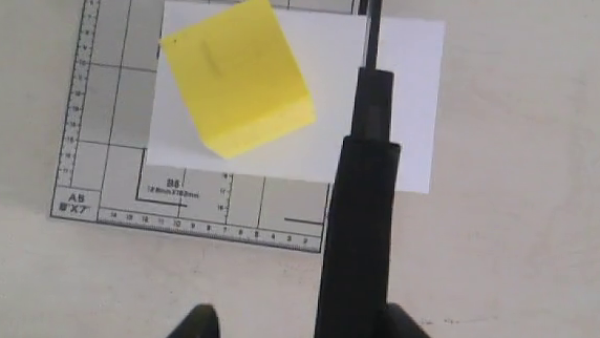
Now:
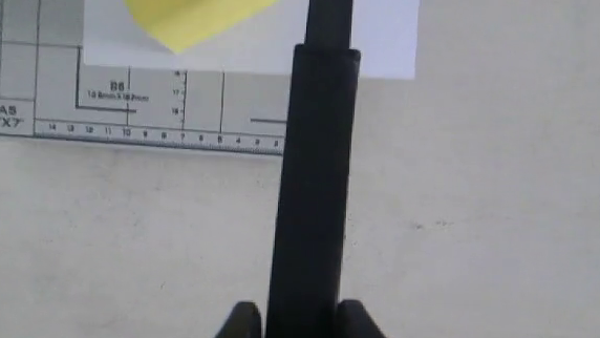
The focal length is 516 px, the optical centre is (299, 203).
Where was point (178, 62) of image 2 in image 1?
[227, 166]
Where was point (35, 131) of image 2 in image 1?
[98, 218]
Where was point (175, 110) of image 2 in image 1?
[220, 207]
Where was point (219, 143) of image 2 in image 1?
[256, 237]
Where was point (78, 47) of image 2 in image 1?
[143, 149]
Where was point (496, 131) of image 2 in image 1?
[502, 241]
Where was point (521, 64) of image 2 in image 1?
[525, 184]
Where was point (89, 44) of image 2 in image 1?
[153, 146]
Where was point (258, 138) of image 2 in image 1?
[290, 235]
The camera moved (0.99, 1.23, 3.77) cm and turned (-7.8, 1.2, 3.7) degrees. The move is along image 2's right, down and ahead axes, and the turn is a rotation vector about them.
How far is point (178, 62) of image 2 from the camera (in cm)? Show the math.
In image 1: (227, 166)
Lens distortion: small
With the camera's turn undone = (227, 166) rotated by (7.8, -1.2, -3.7) degrees = (210, 99)
Disparity in y = 99 − 62 = 37 px
Pixels from centre = 99 − 203 = -104 px
Depth = (focal length × move down − pixels from centre × move ahead) ÷ disparity = (516 × 1.23 − (-104) × 3.77) ÷ 37 = (634.68 − (-392.08)) ÷ 37 = 1026.76 ÷ 37 = 27.8 cm
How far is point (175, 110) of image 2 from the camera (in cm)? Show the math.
In image 1: (220, 207)
Lens distortion: small
With the camera's turn undone = (220, 207) rotated by (7.8, -1.2, -3.7) degrees = (206, 142)
Disparity in y = 142 − 110 = 32 px
Pixels from centre = 142 − 203 = -61 px
Depth = (focal length × move down − pixels from centre × move ahead) ÷ disparity = (516 × 1.23 − (-61) × 3.77) ÷ 32 = (634.68 − (-229.97)) ÷ 32 = 864.65 ÷ 32 = 27.0 cm
